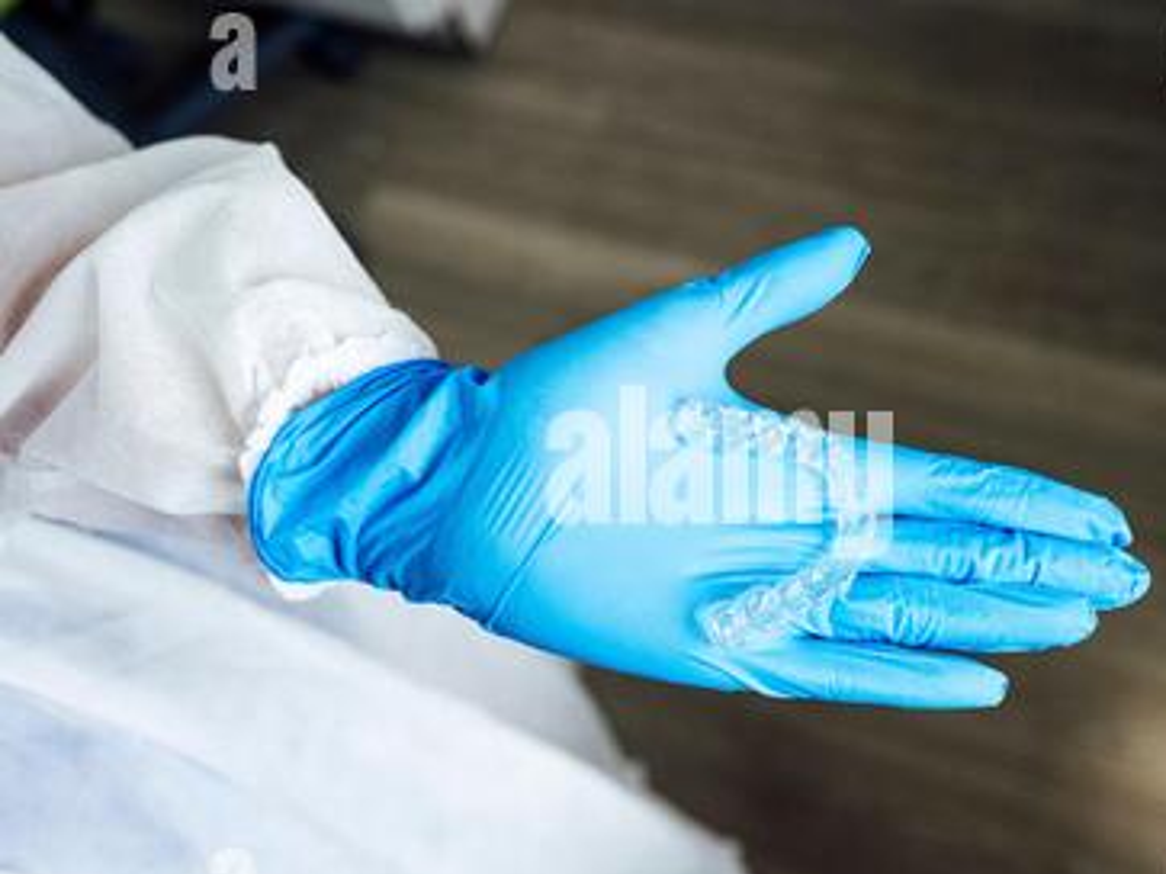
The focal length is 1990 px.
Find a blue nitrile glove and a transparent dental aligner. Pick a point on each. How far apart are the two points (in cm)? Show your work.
Blue nitrile glove: at (663, 531), depth ≈ 53.0 cm
Transparent dental aligner: at (811, 579), depth ≈ 52.2 cm
Gap across the image ≈ 4.1 cm
Depth gap = 53.0 - 52.2 = 0.8 cm
Total distance = √(gap across the image² + depth gap²) = √(4.1² + 0.8²) = 4.2 cm
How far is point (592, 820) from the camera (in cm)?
66.7
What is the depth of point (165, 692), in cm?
53.4
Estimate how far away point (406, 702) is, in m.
0.594
